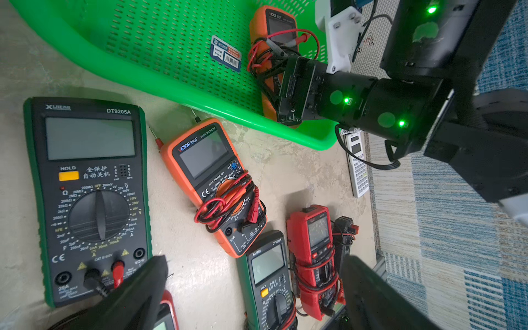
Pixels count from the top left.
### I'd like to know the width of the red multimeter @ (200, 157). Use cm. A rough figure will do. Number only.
7

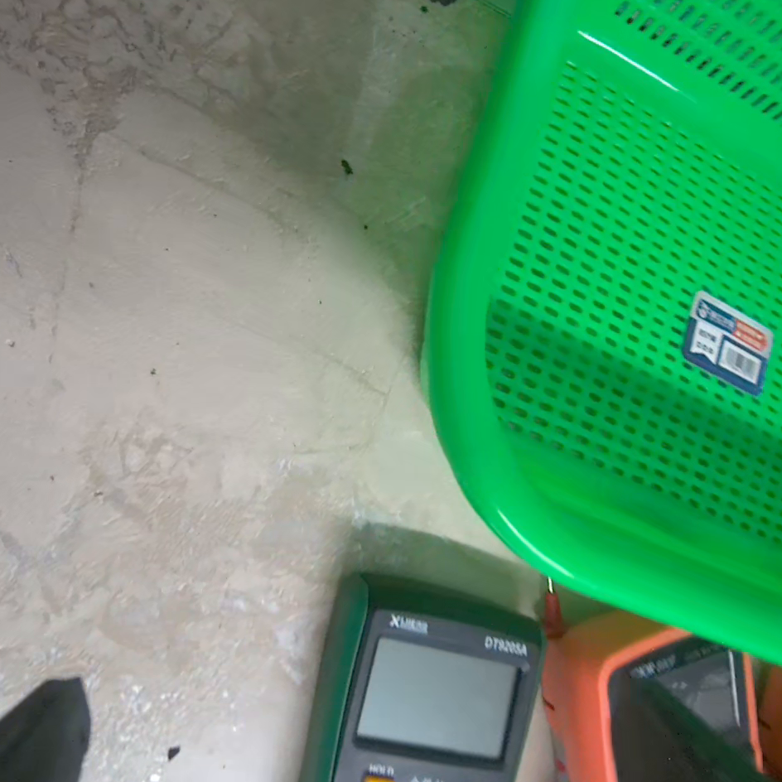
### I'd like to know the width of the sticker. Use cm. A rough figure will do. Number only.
4

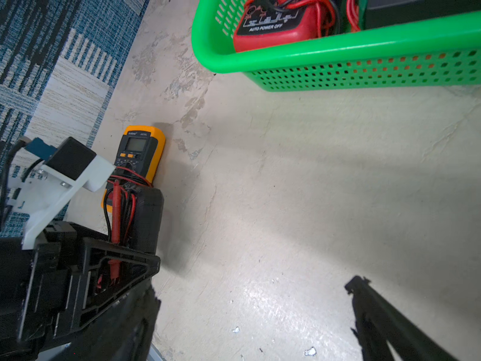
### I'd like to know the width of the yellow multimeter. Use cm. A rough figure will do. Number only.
8

